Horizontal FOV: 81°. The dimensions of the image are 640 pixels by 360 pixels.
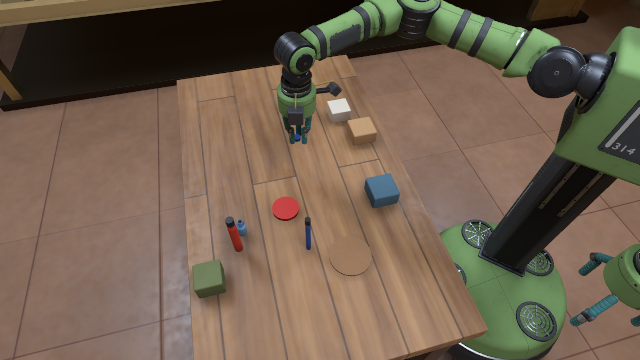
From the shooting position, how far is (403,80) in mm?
2518

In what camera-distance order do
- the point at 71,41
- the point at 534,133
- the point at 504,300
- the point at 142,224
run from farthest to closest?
1. the point at 71,41
2. the point at 534,133
3. the point at 142,224
4. the point at 504,300

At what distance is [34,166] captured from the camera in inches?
80.31

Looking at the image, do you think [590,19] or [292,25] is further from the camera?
[590,19]

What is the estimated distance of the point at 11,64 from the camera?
8.447 feet

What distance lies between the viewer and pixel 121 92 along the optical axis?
239.5 centimetres

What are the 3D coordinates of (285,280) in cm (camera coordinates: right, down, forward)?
(-7.8, 22.6, 85.2)

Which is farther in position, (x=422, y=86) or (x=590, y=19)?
(x=590, y=19)

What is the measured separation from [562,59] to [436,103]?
1.739 metres

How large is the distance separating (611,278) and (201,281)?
2.369 ft

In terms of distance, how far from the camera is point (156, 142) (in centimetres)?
215.6

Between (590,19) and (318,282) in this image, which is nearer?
(318,282)

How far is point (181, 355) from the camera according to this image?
1477 mm

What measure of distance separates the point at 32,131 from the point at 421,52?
2.532m

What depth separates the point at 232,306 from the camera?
81.6 centimetres

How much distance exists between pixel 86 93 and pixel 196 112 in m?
1.601

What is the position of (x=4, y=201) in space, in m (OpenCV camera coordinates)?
(-1.586, 0.108, 1.902)

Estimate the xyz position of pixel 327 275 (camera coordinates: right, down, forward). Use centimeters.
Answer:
(1.7, 21.7, 86.1)

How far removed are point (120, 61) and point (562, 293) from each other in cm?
277.7

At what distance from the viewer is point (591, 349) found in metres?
1.507

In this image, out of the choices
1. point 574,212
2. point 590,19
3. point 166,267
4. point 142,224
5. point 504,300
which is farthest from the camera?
point 590,19

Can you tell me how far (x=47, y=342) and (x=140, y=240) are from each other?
1.682 feet

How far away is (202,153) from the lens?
3.539 ft
